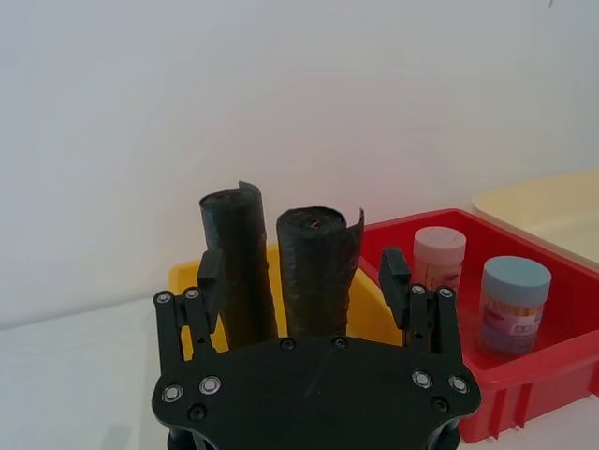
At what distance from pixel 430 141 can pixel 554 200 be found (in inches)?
9.98

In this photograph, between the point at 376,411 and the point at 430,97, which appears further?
the point at 430,97

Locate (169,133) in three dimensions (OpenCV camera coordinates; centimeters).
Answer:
(-13.8, -9.0, 38.8)

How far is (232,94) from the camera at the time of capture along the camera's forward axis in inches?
15.66

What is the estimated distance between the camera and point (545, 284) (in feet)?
0.937

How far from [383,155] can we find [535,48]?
0.268m

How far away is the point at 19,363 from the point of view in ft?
1.143

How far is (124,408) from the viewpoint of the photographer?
0.304 metres

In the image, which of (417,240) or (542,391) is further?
(417,240)

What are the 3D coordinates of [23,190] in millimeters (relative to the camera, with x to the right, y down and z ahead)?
(-269, -28, 354)

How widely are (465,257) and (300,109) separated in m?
0.265

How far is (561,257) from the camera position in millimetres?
341

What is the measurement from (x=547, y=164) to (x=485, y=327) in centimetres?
41.6

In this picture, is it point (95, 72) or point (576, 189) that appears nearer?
point (95, 72)

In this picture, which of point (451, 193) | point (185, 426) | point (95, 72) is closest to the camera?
point (185, 426)

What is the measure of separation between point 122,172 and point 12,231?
0.121 meters

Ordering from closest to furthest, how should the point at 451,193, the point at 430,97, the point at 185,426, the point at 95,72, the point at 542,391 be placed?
the point at 185,426
the point at 542,391
the point at 95,72
the point at 430,97
the point at 451,193

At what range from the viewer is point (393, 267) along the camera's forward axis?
6.48 inches

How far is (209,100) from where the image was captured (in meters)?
0.392

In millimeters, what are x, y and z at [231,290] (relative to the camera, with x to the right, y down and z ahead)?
(-52, 53, 275)

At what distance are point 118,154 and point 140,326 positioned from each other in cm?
18.3

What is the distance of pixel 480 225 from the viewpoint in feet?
1.390

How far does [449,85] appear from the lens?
486mm
